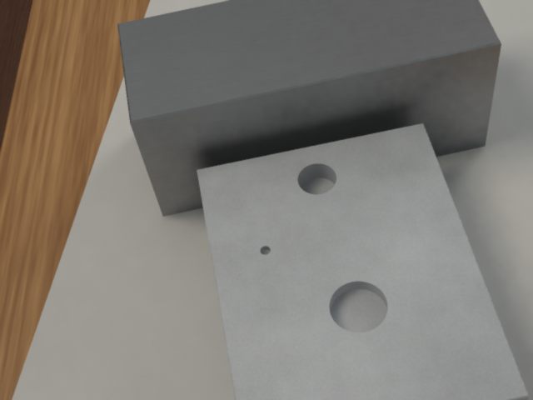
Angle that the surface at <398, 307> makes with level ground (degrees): 0
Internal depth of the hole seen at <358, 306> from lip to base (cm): 0.7
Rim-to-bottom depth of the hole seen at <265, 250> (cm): 0.3
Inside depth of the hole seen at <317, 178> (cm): 1.1
